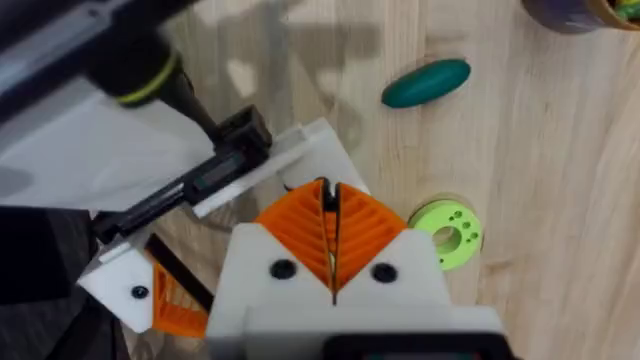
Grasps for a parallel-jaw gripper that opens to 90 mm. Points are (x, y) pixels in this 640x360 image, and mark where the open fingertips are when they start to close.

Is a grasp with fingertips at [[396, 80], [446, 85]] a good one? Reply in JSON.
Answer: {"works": false, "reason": "too_narrow"}

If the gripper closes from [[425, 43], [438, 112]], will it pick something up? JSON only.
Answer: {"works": true}

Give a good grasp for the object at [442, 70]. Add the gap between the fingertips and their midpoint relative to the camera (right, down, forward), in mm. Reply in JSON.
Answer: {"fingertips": [[414, 57], [428, 107]], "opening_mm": 55, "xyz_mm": [100, -94, 376]}

